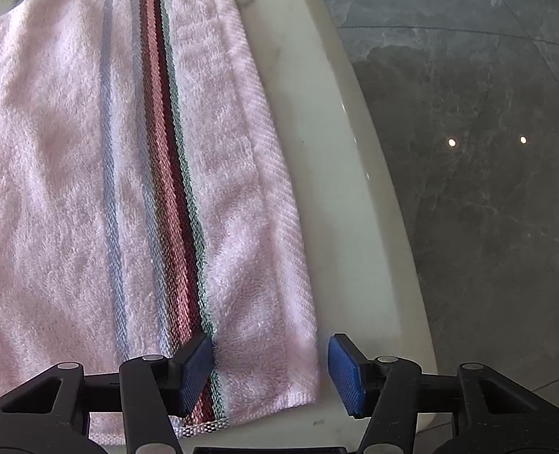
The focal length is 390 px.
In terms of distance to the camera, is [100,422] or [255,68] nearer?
[100,422]

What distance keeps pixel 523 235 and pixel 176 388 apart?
0.720 m

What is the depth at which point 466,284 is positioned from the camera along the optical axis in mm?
595

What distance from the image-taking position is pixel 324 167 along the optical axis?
0.642ft

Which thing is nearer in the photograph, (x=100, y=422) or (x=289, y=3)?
(x=100, y=422)

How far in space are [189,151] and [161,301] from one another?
0.259ft

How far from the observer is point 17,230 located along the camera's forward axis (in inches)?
7.21

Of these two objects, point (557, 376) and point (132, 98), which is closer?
point (132, 98)

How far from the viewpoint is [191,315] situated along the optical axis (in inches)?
6.68

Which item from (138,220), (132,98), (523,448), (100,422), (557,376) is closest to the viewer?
(523,448)

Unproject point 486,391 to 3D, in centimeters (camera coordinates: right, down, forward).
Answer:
(5.0, 3.9, 7.7)

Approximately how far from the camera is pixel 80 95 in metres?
0.212

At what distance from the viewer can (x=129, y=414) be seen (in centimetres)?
6.5

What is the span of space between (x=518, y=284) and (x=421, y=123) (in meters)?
0.350

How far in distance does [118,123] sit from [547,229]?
75.0cm

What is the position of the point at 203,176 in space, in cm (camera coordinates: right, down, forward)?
(-3.8, -2.6, 19.3)

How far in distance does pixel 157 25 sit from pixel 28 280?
183 mm

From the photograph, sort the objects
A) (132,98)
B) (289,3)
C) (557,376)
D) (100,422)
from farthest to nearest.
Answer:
1. (557,376)
2. (289,3)
3. (132,98)
4. (100,422)

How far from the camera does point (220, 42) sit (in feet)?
0.737

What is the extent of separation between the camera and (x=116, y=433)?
137 millimetres

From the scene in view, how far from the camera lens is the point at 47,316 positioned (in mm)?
167

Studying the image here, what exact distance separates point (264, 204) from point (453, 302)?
1.682 ft

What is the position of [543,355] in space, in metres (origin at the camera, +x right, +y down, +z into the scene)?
(0.482, 0.225, 0.555)
